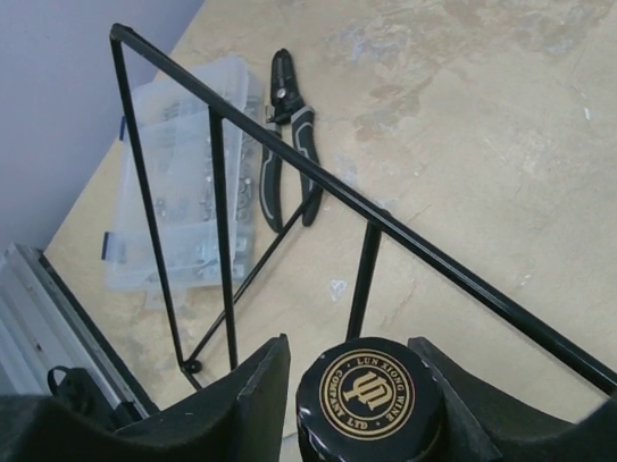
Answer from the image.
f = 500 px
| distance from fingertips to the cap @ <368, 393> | 4.2 cm |
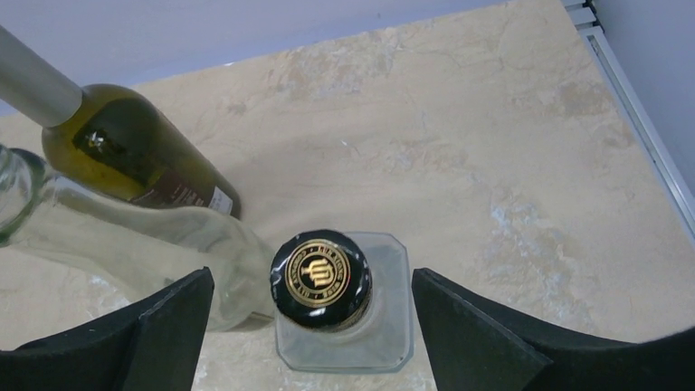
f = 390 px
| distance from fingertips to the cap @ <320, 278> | 4.0 cm |
